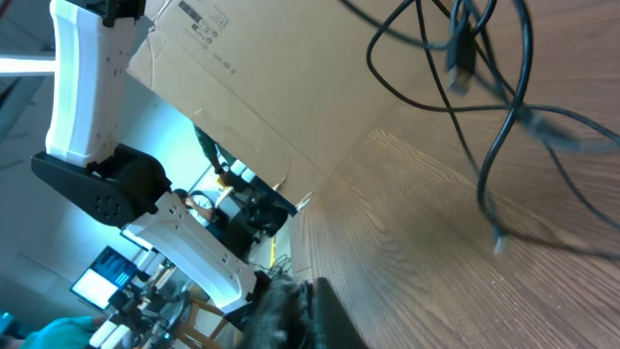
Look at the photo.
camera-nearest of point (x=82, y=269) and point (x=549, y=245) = point (x=549, y=245)
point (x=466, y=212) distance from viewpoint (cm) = 48.6
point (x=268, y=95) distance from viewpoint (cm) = 103.4
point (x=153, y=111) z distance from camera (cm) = 422.1
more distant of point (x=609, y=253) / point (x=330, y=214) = point (x=330, y=214)
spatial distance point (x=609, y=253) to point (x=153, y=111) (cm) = 464.6
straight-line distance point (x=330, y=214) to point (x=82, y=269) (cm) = 454.6
